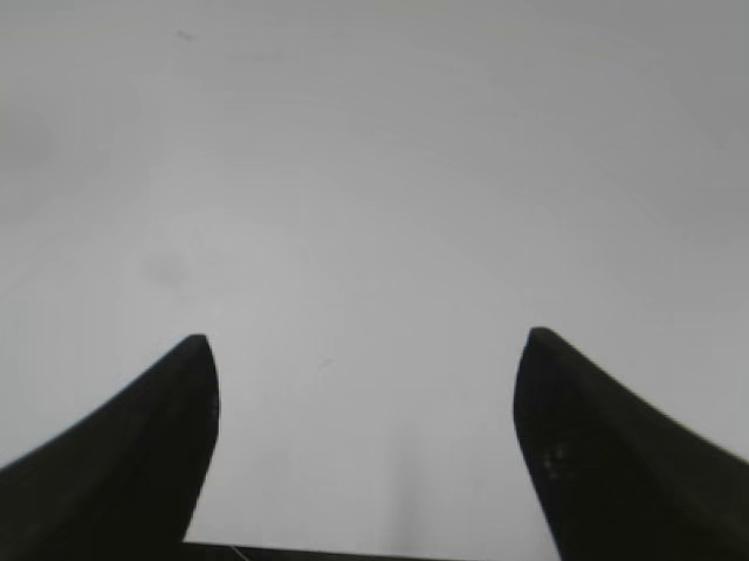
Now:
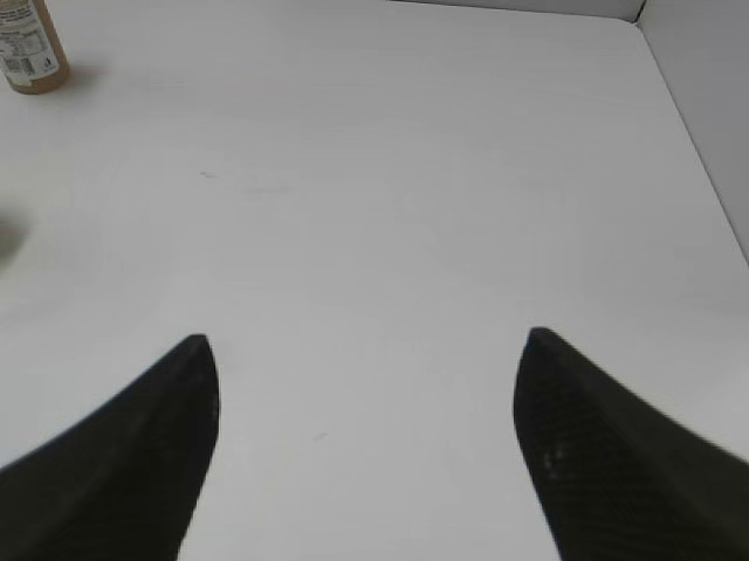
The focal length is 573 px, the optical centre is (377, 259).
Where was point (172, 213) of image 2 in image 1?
[142, 84]
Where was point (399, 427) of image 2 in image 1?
[408, 351]
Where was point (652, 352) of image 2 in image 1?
[698, 265]
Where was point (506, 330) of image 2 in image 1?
[533, 238]
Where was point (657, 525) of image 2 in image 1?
on the gripper
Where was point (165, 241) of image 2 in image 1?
[137, 122]
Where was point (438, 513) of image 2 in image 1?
[446, 443]
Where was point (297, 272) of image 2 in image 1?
[295, 165]
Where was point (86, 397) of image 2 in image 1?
[68, 316]
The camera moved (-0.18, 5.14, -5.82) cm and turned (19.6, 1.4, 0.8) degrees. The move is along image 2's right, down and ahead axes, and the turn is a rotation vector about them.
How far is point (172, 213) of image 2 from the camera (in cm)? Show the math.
Same point in image 1: (142, 84)
Lens distortion: small
With the camera's turn undone = (142, 84) rotated by (-19.6, -1.4, -0.8) degrees = (135, 288)
Disparity in y = 288 - 213 = 75 px
Pixels from centre = 288 - 259 = 29 px
Depth = (focal length · move down - pixels from centre · move ahead) / disparity = (573 · 5.14 - 29 · (-5.82)) / 75 = (2945.22 - (-168.78)) / 75 = 3114 / 75 = 41.5 cm
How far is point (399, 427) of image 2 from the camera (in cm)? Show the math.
Same point in image 1: (408, 351)
Lens distortion: small
With the camera's turn undone = (408, 351) rotated by (-19.6, -1.4, -0.8) degrees = (400, 572)
Disparity in y = 572 - 427 = 145 px
Pixels from centre = 572 - 259 = 313 px
Depth = (focal length · move down - pixels from centre · move ahead) / disparity = (573 · 5.14 - 313 · (-5.82)) / 145 = (2945.22 - (-1821.66)) / 145 = 4766.88 / 145 = 32.9 cm
